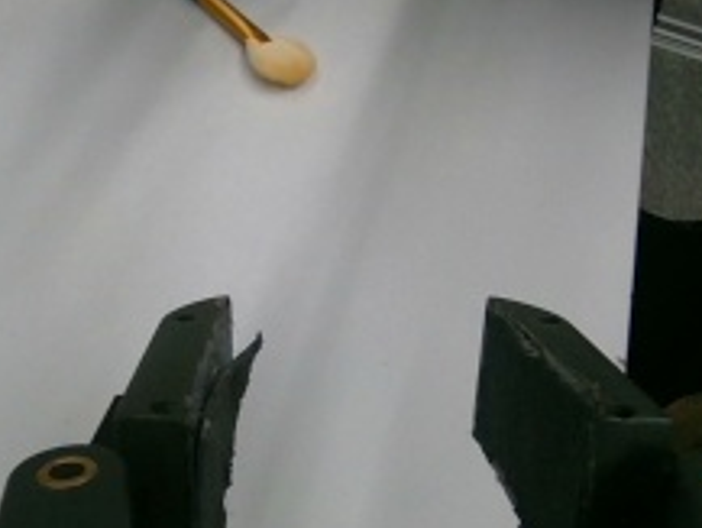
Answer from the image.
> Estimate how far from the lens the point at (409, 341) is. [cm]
21.4 cm.
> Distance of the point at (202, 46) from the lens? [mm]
262 mm.
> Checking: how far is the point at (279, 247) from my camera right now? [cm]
22.4 cm.
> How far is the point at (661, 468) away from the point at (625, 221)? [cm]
19.2 cm.
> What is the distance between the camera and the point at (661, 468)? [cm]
7.5 cm.
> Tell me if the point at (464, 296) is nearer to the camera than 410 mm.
Yes.
